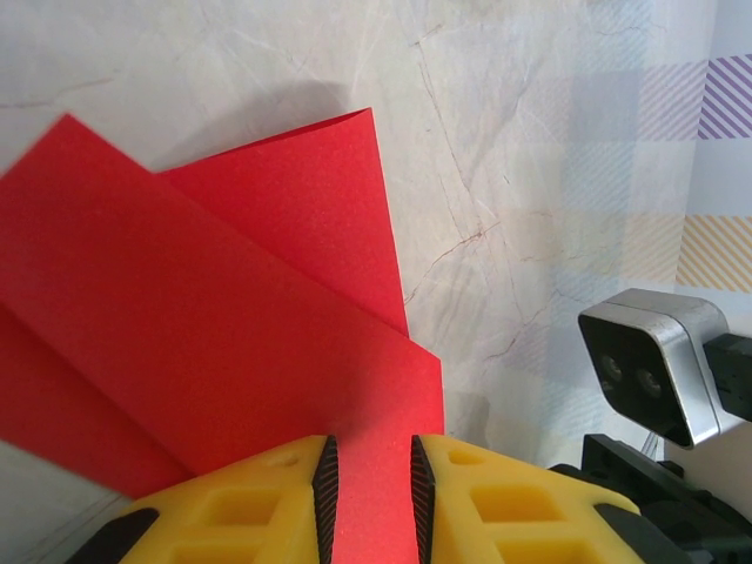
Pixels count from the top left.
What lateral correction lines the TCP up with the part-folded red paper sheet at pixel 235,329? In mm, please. 22 mm left
